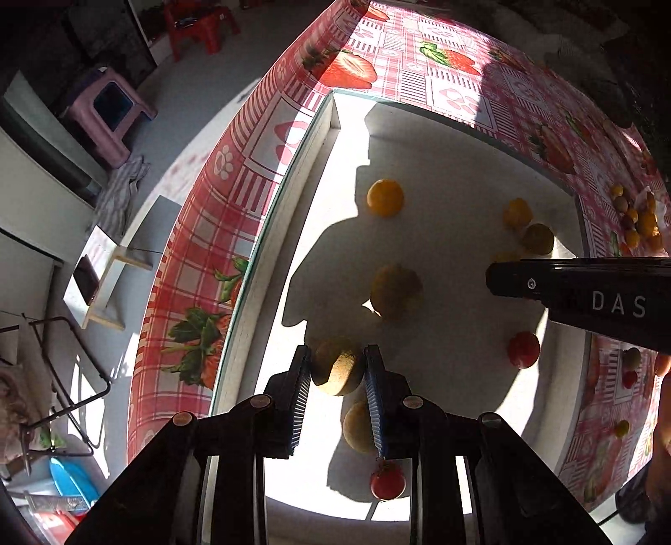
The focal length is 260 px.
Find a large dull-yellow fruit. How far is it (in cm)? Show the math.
Location: (396, 291)
Edges: (374, 310), (414, 271)
Apparent span = sqrt((414 - 374)^2 + (310 - 271)^2) = 56 px
Physical span ≈ 2.7 cm
Distance from the camera = focal length * physical span / apparent span = 260 * 2.7 / 56 = 12.5 cm
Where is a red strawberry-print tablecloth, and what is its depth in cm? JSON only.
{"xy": [440, 84], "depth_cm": 19.4}
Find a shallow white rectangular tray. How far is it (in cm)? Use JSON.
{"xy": [248, 335], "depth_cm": 11.9}
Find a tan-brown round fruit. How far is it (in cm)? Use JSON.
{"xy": [335, 369], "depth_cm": 10.8}
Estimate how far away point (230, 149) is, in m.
0.116
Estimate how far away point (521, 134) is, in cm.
18.6
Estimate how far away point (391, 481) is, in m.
0.101
